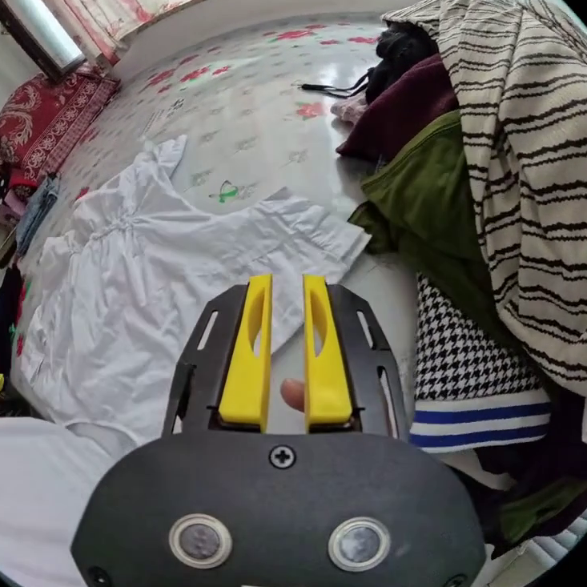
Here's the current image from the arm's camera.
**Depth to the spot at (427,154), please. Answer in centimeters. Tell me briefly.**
Roughly 21 cm.

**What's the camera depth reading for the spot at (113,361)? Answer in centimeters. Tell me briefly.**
Approximately 33 cm.

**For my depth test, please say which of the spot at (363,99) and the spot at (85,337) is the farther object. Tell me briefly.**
The spot at (363,99) is the farther one.

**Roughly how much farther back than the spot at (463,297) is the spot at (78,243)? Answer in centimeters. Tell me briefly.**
About 20 cm.

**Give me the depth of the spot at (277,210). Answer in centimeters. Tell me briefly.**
Approximately 38 cm.

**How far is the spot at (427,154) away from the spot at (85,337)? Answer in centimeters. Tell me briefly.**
Approximately 66 cm.

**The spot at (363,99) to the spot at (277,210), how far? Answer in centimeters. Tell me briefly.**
It comes to 36 cm.

